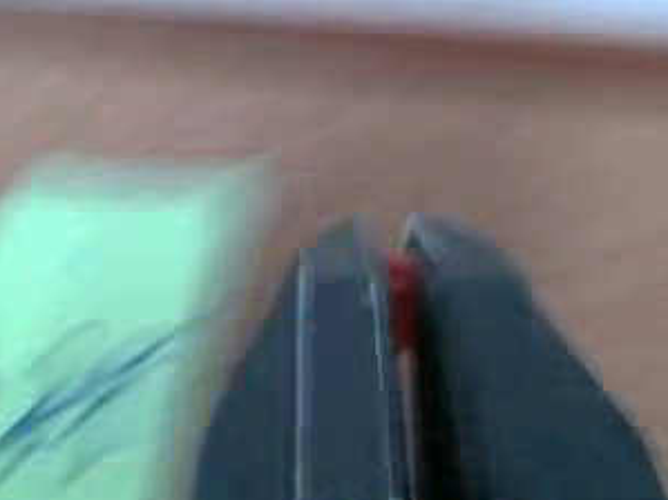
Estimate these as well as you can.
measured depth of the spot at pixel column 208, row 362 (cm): 14.5
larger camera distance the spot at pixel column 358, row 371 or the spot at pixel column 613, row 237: spot at pixel column 613, row 237
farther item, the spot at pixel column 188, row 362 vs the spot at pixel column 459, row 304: spot at pixel column 188, row 362
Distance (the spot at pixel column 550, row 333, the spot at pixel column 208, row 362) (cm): 8.1
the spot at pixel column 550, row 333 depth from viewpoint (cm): 7.5
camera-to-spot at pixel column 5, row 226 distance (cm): 17.2
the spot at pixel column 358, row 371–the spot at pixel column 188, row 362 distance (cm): 8.0
